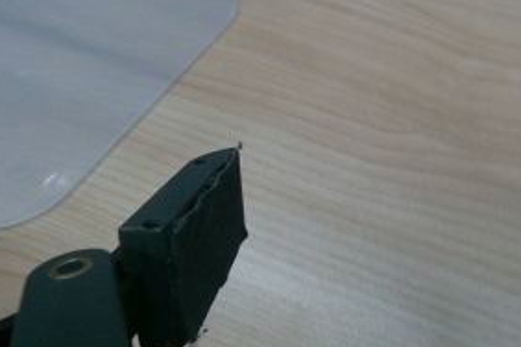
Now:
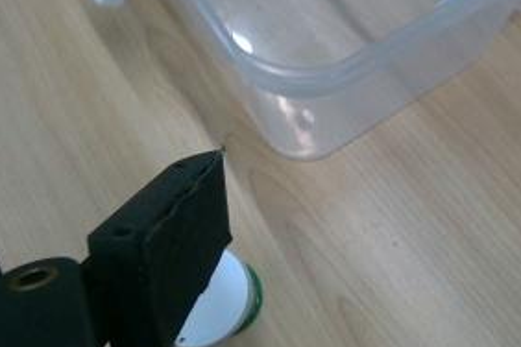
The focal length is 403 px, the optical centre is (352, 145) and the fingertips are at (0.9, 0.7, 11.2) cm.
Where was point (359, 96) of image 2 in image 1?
[89, 108]
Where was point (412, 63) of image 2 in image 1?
[153, 47]
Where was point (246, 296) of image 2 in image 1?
out of view
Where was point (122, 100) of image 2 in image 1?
out of view
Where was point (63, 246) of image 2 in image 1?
out of view
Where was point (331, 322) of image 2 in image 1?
out of view
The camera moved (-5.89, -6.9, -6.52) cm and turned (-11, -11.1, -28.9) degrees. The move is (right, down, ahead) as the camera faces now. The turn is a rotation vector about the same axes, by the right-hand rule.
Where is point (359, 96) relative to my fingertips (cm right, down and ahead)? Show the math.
Match in image 1: (89, 108)
Lens distortion: small
With the camera's turn undone = (89, 108) rotated by (11, 11.1, 28.9) degrees = (240, -64)
Parallax in y = -64 - 96 = -160 px
Pixels from centre = -64 - 145 = -209 px
Depth = (focal length × move down - pixels from centre × move ahead) / parallax = (403 × (-6.9) - (-209) × (-6.52)) / (-160) = (-2780.7 - 1362.68) / (-160) = -4143.38 / (-160) = 25.9 cm
Right of the camera = (x - centre x) × depth / focal length = (359 - 352) × 25.9 / 403 = 0.4 cm
Down from the camera = (y - centre y) × depth / focal length = (96 - 145) × 25.9 / 403 = -3.1 cm
Offset = (right, down, depth) - fingertips = (0.4, -3.1, 25.9) - (0.9, 0.7, 11.2) = (-0.5, -3.8, 14.7) cm
Would closing now pinch that exact spot? no
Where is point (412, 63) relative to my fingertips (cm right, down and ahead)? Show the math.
Match in image 1: (153, 47)
Lens distortion: small
With the camera's turn undone = (153, 47) rotated by (11, 11.1, 28.9) degrees = (318, -98)
Parallax in y = -98 - 63 = -161 px
Pixels from centre = -98 - 145 = -243 px
Depth = (focal length × move down - pixels from centre × move ahead) / parallax = (403 × (-6.9) - (-243) × (-6.52)) / (-161) = (-2780.7 - 1584.36) / (-161) = -4365.06 / (-161) = 27.1 cm
Right of the camera = (x - centre x) × depth / focal length = (412 - 352) × 27.1 / 403 = 4.0 cm
Down from the camera = (y - centre y) × depth / focal length = (63 - 145) × 27.1 / 403 = -5.5 cm
Offset = (right, down, depth) - fingertips = (4.0, -5.5, 27.1) - (0.9, 0.7, 11.2) = (3.1, -6.2, 15.9) cm
Would closing now pinch that exact spot? no
